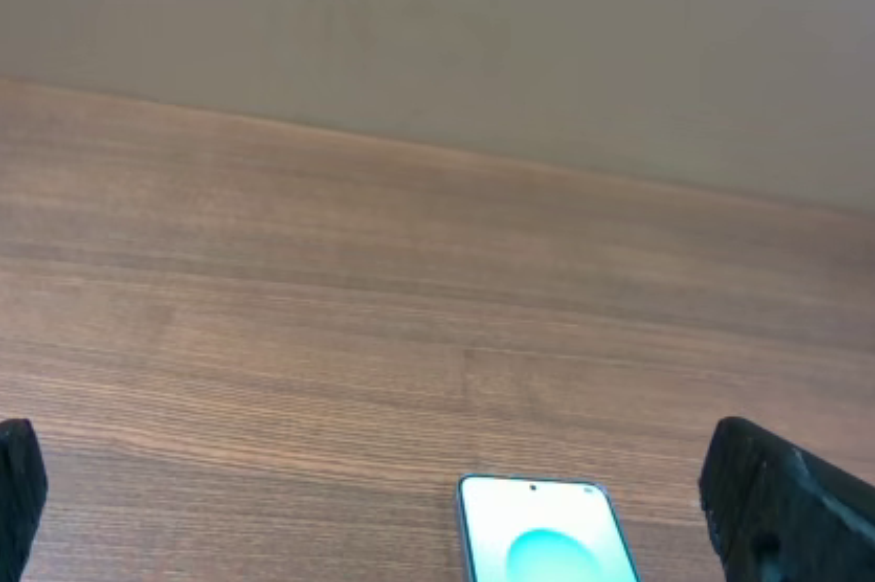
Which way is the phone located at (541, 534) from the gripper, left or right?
right
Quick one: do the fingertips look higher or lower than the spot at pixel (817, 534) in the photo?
higher
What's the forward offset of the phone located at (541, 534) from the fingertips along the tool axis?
roughly 12.2 centimeters
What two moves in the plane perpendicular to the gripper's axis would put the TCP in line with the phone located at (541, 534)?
6.8 centimeters right, 16.9 centimeters down
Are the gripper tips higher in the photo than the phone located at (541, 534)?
yes
